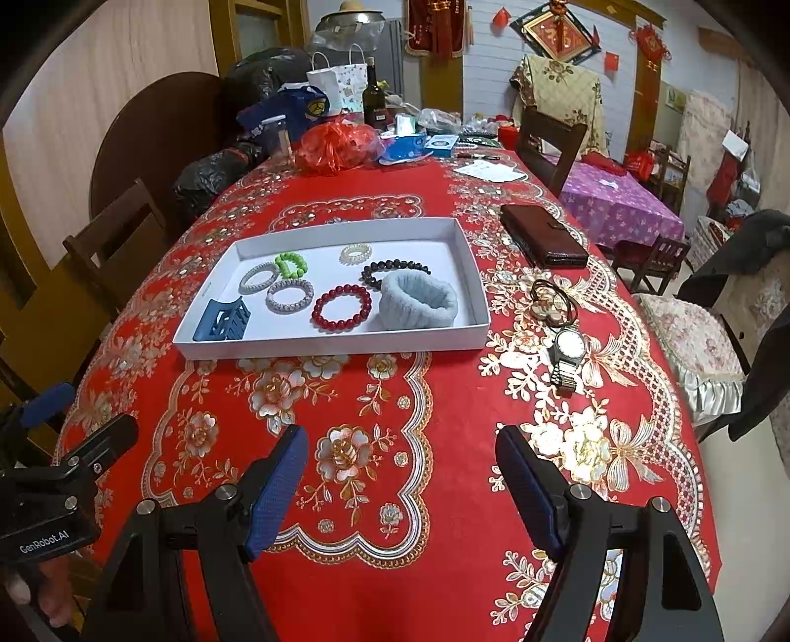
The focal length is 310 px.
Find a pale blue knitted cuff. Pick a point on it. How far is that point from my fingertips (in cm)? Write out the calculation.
Where the fingertips would meet: pixel (400, 434), depth ≈ 12.9 cm
Pale blue knitted cuff: pixel (415, 301), depth ≈ 26.0 cm
Forward = object depth − fingertip depth = 26.0 − 12.9 = 13.1 cm
Right of the fingertips ≈ 1.4 cm
Down from the fingertips ≈ -7.8 cm
Total distance = √(forward² + right² + down²) = √(13.1² + 1.4² + (-7.8)²) = 15.3 cm
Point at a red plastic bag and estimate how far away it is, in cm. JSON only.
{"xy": [330, 148], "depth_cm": 63.2}
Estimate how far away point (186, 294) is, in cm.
38.8
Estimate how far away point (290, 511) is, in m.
0.199
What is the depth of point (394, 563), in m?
0.172
